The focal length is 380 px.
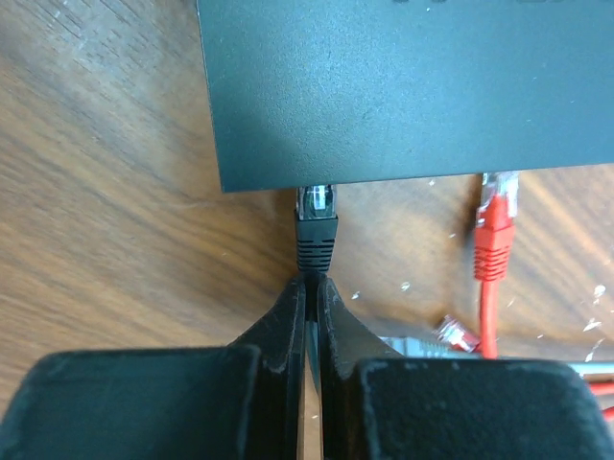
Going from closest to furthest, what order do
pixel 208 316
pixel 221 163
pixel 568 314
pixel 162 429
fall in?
pixel 162 429 < pixel 221 163 < pixel 208 316 < pixel 568 314

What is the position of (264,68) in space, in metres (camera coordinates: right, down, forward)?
(-0.012, -0.040, 0.089)

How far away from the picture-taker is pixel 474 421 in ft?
0.099

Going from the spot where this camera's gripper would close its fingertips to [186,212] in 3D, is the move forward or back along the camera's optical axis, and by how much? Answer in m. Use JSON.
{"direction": "back", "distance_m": 0.021}

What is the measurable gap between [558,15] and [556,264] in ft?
0.378

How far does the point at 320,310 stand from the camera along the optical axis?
10.7 centimetres

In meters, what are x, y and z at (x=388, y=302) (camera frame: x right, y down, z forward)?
(0.032, 0.029, 0.165)

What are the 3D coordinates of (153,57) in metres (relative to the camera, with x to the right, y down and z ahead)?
(-0.045, -0.050, 0.104)

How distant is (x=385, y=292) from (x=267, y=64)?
0.348ft

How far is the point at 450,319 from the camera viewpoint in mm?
173

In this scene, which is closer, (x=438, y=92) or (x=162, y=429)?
(x=162, y=429)

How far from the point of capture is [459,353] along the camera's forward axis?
17.0 cm

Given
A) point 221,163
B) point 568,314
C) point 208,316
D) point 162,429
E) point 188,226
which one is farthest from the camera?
point 568,314

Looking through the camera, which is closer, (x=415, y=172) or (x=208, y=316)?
(x=415, y=172)

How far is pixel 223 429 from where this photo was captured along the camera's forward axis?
30mm

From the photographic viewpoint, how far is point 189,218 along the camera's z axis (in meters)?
0.129

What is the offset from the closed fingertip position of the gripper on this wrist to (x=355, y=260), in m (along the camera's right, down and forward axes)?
(0.018, -0.008, 0.001)

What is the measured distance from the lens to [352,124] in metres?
0.098

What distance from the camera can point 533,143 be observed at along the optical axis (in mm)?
111

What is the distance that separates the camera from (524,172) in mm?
144

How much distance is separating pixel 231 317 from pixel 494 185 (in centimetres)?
11.3

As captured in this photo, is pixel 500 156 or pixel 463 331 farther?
pixel 463 331

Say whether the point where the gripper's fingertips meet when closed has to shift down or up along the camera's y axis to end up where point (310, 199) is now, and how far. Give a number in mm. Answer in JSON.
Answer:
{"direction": "up", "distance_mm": 29}

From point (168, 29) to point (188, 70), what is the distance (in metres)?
0.011

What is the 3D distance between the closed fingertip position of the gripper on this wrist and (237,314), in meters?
0.033

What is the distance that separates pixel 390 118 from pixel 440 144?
0.68 inches

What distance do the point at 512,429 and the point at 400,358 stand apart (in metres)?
0.010
